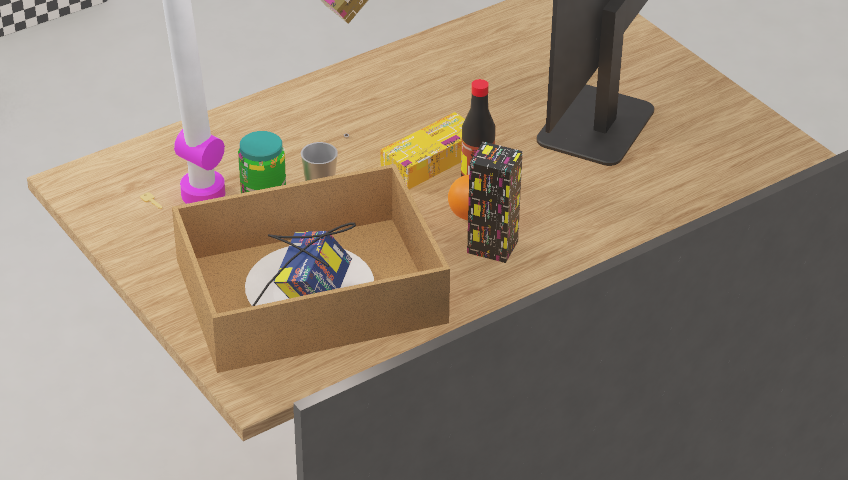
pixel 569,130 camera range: 3.68 m
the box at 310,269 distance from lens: 3.20 m
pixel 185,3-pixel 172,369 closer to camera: pixel 185,3
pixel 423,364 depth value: 2.91 m
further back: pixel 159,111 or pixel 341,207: pixel 159,111
